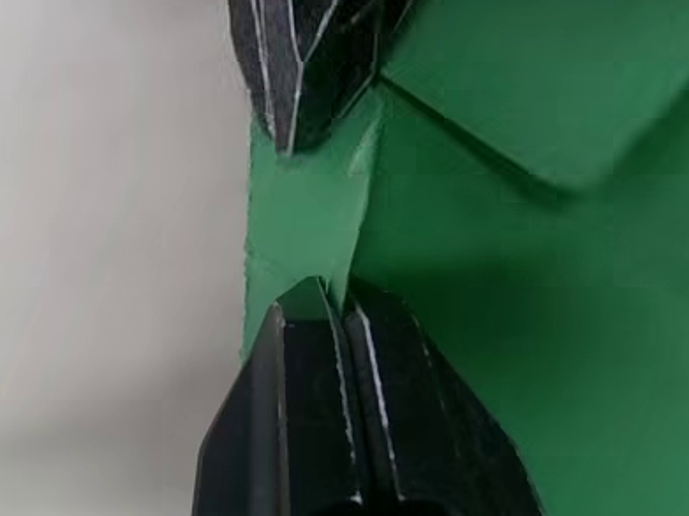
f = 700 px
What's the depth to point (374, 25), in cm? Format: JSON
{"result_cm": 9.9}
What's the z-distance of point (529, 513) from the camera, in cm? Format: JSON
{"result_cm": 6.2}
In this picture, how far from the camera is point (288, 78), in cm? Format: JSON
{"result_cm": 9.7}
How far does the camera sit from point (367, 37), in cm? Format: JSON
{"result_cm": 9.9}
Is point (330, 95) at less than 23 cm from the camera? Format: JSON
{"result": true}
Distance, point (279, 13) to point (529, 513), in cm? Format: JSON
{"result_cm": 6.9}
